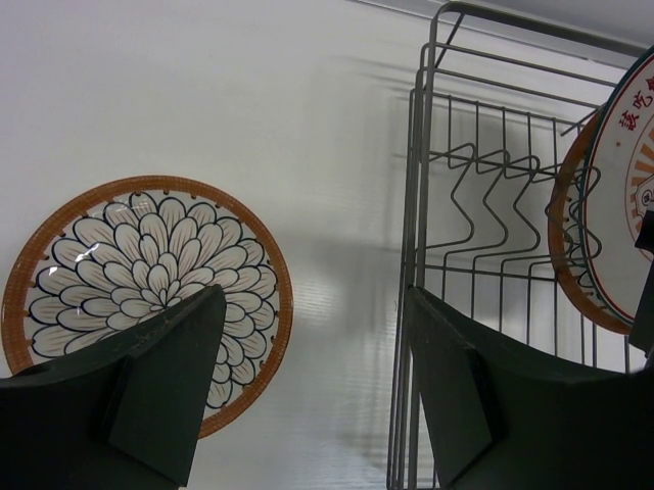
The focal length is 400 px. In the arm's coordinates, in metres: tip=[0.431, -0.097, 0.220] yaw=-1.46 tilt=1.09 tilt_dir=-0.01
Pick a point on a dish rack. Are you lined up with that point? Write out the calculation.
Dish rack: at (486, 150)
Going straight down, the gripper lands at: (269, 313)
Error right in the picture ≈ 0.223 m
Error up in the picture ≈ 0.168 m
Picture right, in the arm's axes = (cos(yaw), sin(yaw)) = (cos(-1.46), sin(-1.46)) = (0.111, -0.994)
Picture up, in the arm's axes = (-sin(yaw), cos(yaw)) = (0.994, 0.111)
Move = error right · picture right + error up · picture up = 0.223 · (0.111, -0.994) + 0.168 · (0.994, 0.111) = (0.192, -0.203) m
Target = tip + move = (0.431, -0.097) + (0.192, -0.203) = (0.623, -0.300) m
Distance to move = √(0.192² + (-0.203)²) = 0.279 m
Lined up (within 0.02 m)? 0.279 ≥ 0.02, so no
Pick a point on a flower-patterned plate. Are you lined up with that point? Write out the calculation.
Flower-patterned plate: at (137, 244)
Going straight down, the gripper lands at: (269, 313)
Error right in the picture ≈ -0.107 m
Error up in the picture ≈ 0.056 m
Picture right, in the arm's axes = (cos(yaw), sin(yaw)) = (cos(-1.46), sin(-1.46)) = (0.111, -0.994)
Picture up, in the arm's axes = (-sin(yaw), cos(yaw)) = (0.994, 0.111)
Move = error right · picture right + error up · picture up = -0.107 · (0.111, -0.994) + 0.056 · (0.994, 0.111) = (0.044, 0.113) m
Target = tip + move = (0.431, -0.097) + (0.044, 0.113) = (0.475, 0.016) m
Distance to move = √(0.044² + 0.113²) = 0.121 m
Lined up (within 0.02 m)? 0.121 ≥ 0.02, so no
